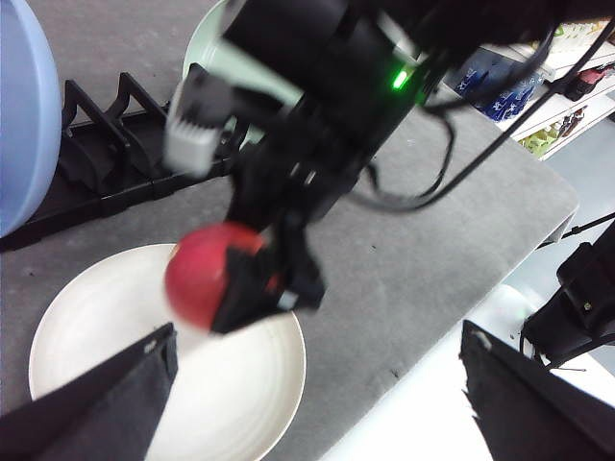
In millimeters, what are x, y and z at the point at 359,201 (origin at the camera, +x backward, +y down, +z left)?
(-585, -38, -54)

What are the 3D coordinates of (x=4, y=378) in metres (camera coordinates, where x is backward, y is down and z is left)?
(-0.311, 0.106, 0.225)

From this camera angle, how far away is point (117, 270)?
378mm

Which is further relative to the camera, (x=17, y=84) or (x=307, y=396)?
(x=307, y=396)

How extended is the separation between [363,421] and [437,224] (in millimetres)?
314

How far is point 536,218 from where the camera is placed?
722 millimetres

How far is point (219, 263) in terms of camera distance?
0.257 metres

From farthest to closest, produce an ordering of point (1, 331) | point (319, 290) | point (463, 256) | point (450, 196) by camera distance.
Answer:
point (450, 196) → point (463, 256) → point (1, 331) → point (319, 290)

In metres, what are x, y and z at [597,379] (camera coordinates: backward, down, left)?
(-0.518, 0.178, -0.328)

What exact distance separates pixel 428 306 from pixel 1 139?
1.412 ft

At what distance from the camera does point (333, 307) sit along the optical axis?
45.6 centimetres

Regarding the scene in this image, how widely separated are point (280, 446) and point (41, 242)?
27.0 centimetres

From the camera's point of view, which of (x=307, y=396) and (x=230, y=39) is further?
(x=307, y=396)

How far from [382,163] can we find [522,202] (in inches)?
10.34

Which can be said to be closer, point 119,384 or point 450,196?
point 119,384

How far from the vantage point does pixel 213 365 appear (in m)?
0.367

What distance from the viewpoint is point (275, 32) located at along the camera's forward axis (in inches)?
8.34

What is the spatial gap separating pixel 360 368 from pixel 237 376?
4.76 inches

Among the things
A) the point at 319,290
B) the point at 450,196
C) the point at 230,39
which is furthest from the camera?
the point at 450,196

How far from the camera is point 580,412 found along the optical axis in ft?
0.264

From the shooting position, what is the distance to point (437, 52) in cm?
22.7

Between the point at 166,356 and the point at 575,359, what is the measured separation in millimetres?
550

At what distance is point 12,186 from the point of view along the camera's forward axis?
12.25 inches
